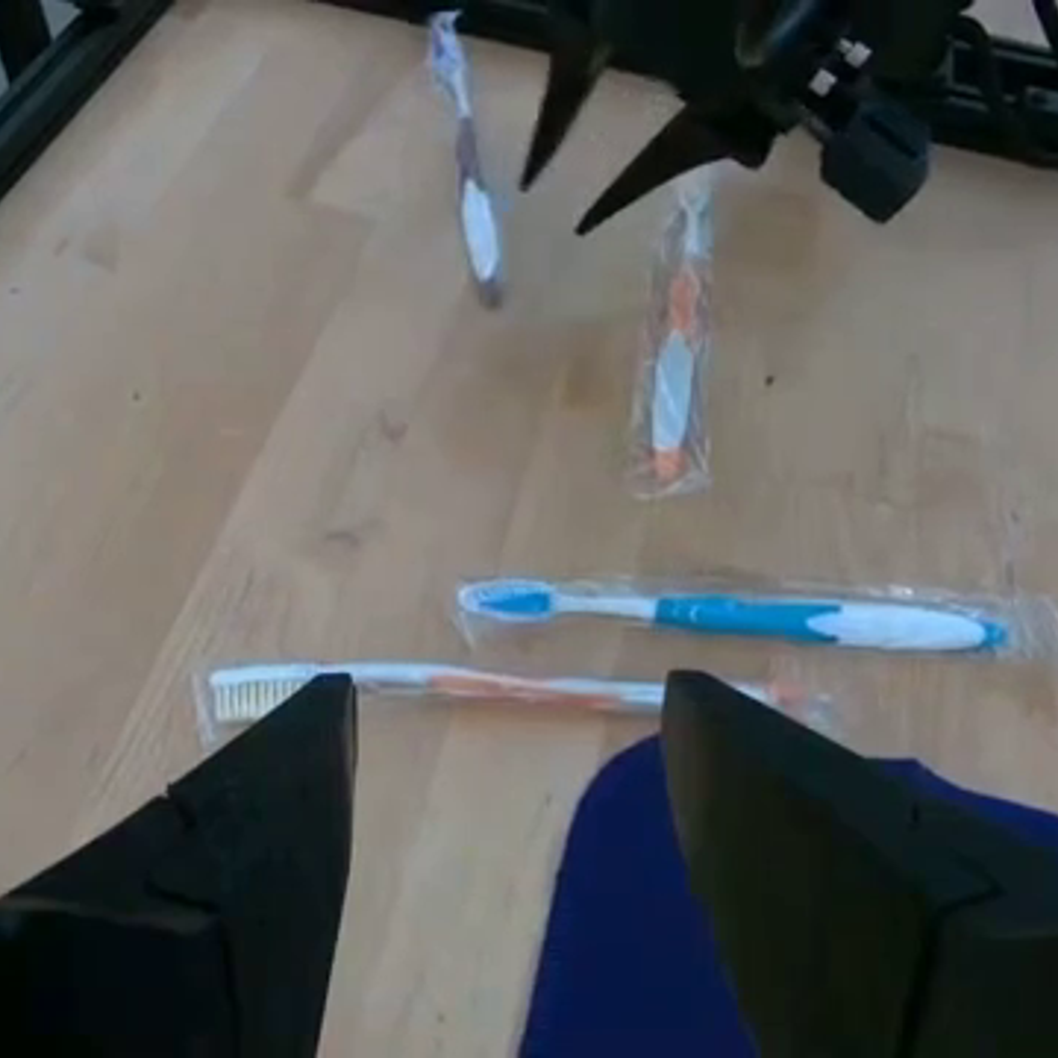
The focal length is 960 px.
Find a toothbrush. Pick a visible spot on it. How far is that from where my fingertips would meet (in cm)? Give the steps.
Where the fingertips would meet: at (504, 704), depth ≈ 11.0 cm
Toothbrush: at (889, 627), depth ≈ 31.1 cm
Ahead = object depth − fingertip depth = 31.1 − 11.0 = 20.1 cm
Right of the fingertips ≈ 14.5 cm
Down from the fingertips ≈ 1.0 cm
Total distance = √(ahead² + right² + down²) = √(20.1² + 14.5² + 1.0²) = 24.8 cm
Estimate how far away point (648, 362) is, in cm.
37.6
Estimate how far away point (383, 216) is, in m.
0.414
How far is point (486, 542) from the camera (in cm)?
32.7
